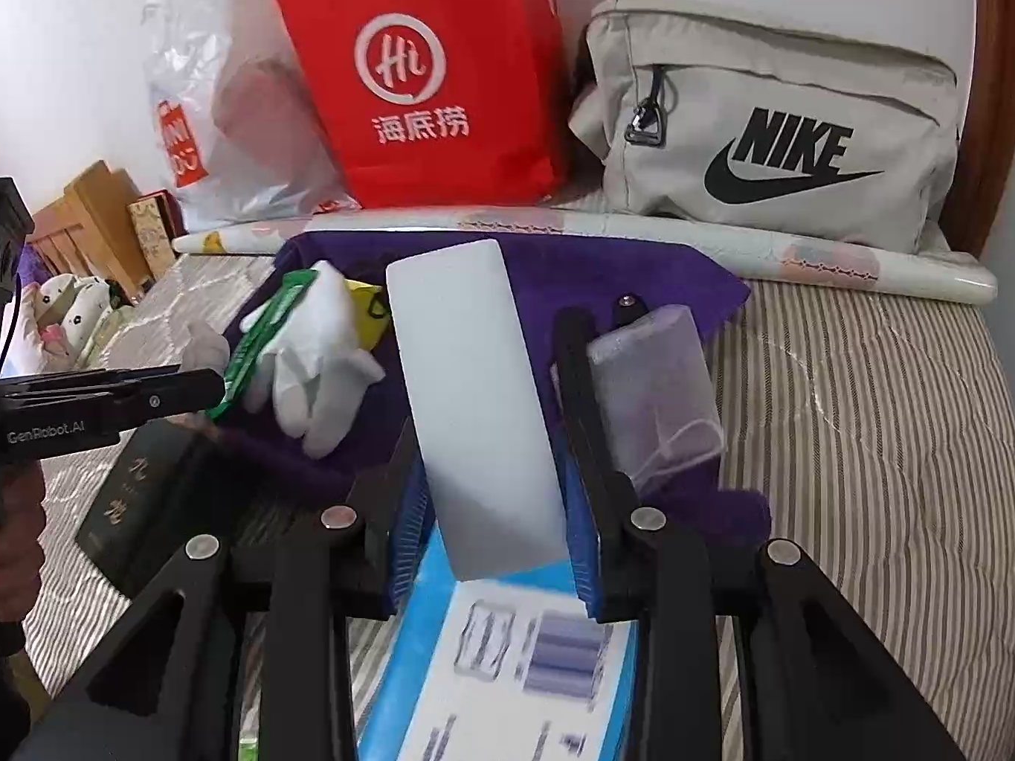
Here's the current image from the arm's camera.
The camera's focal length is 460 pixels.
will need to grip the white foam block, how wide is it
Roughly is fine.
Approximately 3 cm.
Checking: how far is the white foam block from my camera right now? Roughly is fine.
Approximately 11 cm.
